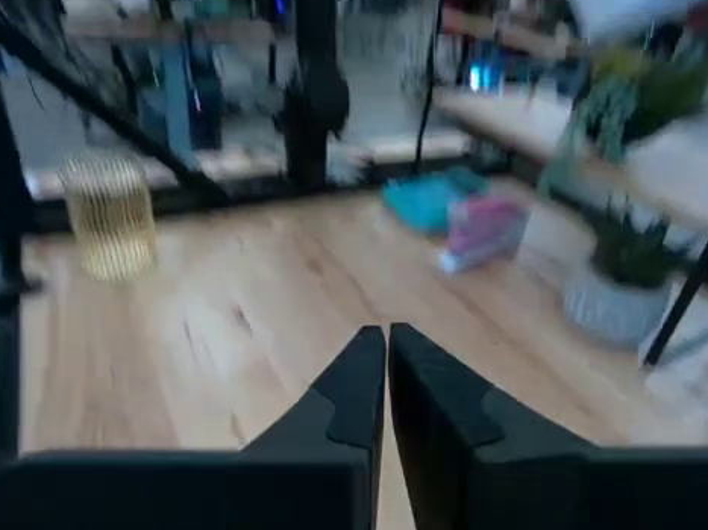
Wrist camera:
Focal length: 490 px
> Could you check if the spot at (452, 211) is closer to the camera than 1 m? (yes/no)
yes
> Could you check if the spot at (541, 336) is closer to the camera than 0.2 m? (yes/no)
no
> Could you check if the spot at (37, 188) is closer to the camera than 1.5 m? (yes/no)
yes
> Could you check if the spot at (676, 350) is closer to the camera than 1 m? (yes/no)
yes
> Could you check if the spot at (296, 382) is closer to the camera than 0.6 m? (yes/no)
yes
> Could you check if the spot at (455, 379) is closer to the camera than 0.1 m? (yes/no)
yes
